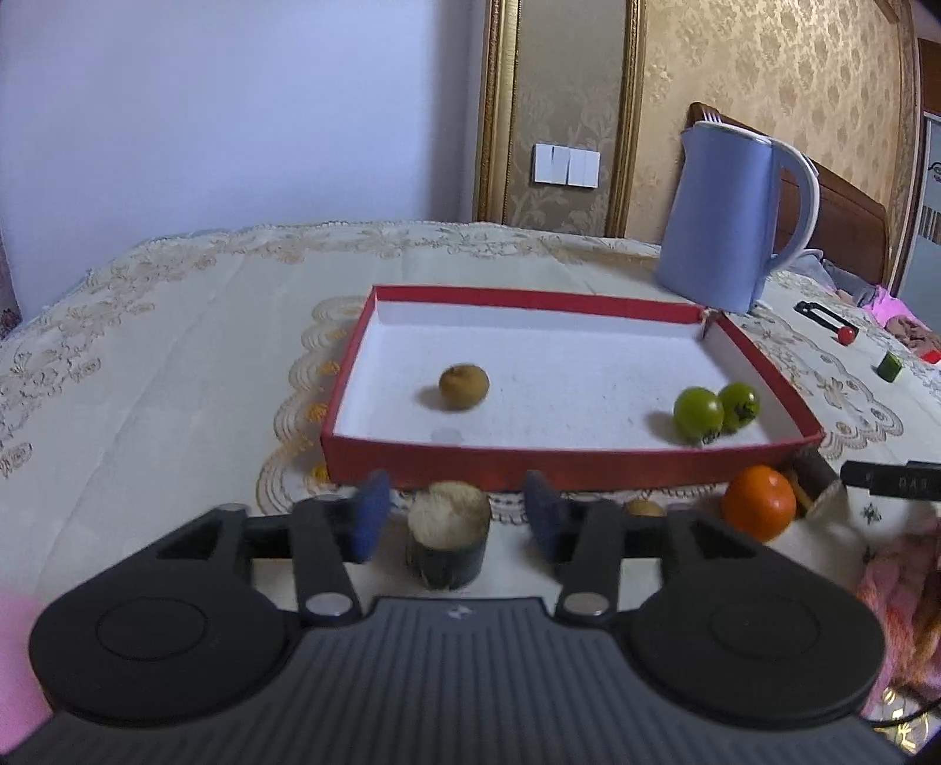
Would a 6 cm slot accommodate the brown round fruit widthwise? Write 1 for yes and 0 for no.
1
Which is nearer in depth, the dark-skinned cut cylinder or the orange? Answer in a sentence.
In the comparison between the dark-skinned cut cylinder and the orange, the closer to the camera is the dark-skinned cut cylinder.
Which one is closer up, the brown round fruit or the red-walled box? Answer in a sentence.
In this photo, of the brown round fruit and the red-walled box, the one closer to the camera is the red-walled box.
